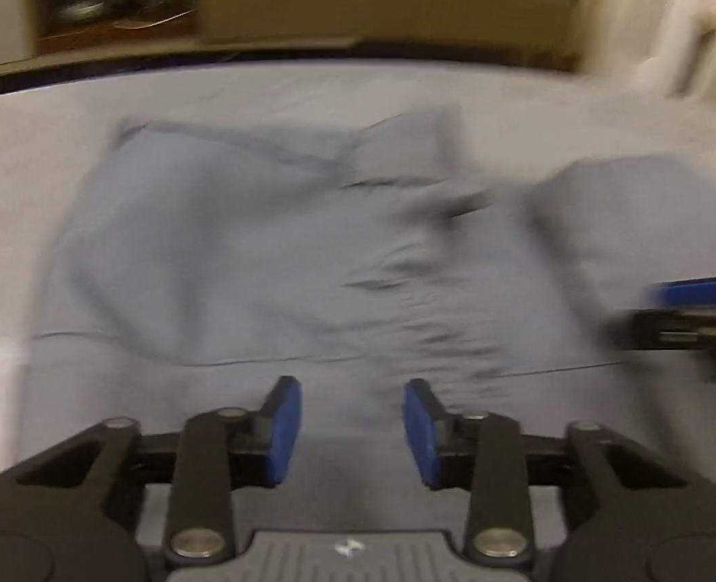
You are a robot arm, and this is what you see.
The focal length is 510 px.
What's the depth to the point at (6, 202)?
About 30.1 cm from the camera.
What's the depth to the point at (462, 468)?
About 9.9 cm from the camera.
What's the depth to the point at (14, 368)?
About 21.8 cm from the camera.
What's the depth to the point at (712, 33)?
About 133.7 cm from the camera.
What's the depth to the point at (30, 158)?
About 33.8 cm from the camera.
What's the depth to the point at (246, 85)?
About 44.8 cm from the camera.
